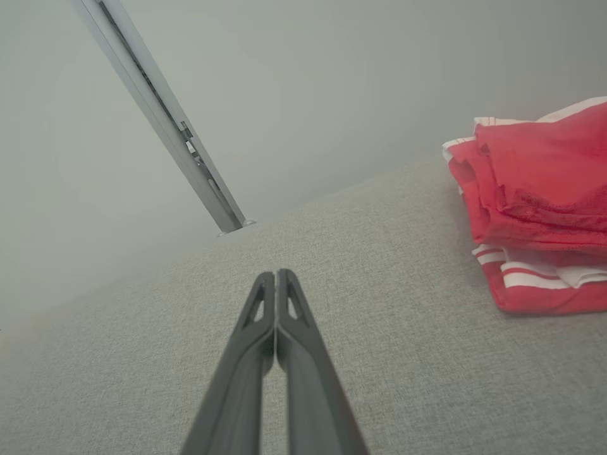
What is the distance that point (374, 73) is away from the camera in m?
0.599

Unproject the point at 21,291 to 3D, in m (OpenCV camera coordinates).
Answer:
(-0.869, 0.194, 0.856)

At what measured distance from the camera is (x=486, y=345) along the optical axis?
0.182m

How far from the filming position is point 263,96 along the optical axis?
61.5 cm

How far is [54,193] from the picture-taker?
69.6cm

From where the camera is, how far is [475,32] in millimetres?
565

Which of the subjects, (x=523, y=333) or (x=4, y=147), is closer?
(x=523, y=333)

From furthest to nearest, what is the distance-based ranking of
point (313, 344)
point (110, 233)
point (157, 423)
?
point (110, 233), point (157, 423), point (313, 344)

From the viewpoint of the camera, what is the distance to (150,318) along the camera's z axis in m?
0.324

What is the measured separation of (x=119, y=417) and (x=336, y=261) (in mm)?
224

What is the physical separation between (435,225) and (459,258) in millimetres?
49

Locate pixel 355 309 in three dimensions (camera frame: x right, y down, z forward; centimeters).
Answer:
(3.9, 6.2, 23.4)

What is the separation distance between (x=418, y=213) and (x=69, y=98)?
688mm

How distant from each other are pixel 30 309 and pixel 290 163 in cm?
95.5

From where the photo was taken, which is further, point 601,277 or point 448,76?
point 448,76

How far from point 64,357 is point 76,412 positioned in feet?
0.363

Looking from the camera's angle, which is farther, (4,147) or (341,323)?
(4,147)

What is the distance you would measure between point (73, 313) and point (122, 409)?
28.3 cm

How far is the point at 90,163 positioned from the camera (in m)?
0.662

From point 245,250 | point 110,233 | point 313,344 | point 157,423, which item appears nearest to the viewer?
point 313,344

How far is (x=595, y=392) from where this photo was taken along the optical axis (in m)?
0.147

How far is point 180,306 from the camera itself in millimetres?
321

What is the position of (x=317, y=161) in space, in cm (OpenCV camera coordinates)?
(2.7, -13.9, 68.3)
